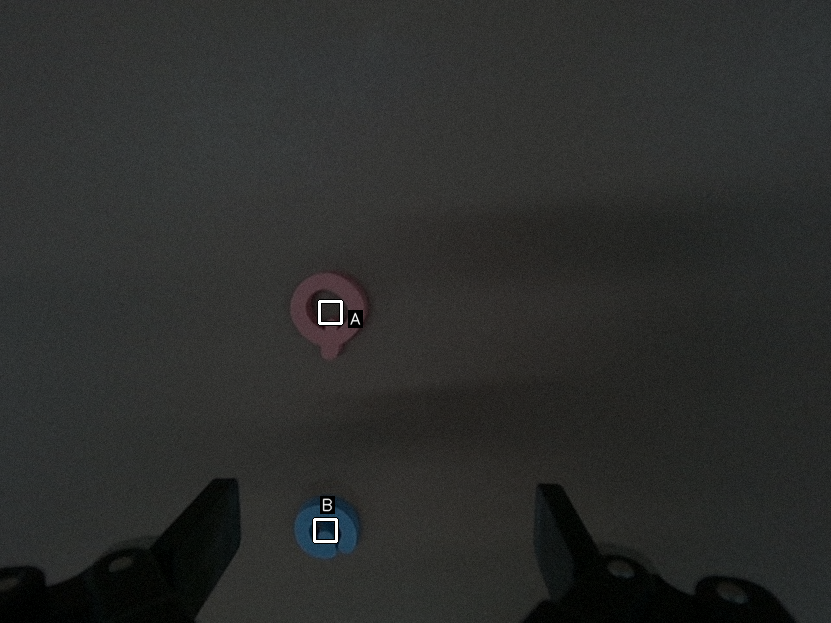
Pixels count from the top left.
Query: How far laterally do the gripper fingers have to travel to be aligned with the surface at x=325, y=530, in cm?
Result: left by 3.7 cm
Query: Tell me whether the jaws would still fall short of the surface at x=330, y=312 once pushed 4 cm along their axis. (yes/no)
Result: yes
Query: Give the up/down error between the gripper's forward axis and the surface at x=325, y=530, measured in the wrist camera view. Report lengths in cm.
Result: down by 5.2 cm
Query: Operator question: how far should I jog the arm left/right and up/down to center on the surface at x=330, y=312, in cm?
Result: left by 3.0 cm and up by 5.9 cm
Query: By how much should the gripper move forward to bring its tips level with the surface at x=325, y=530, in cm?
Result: 8.3 cm
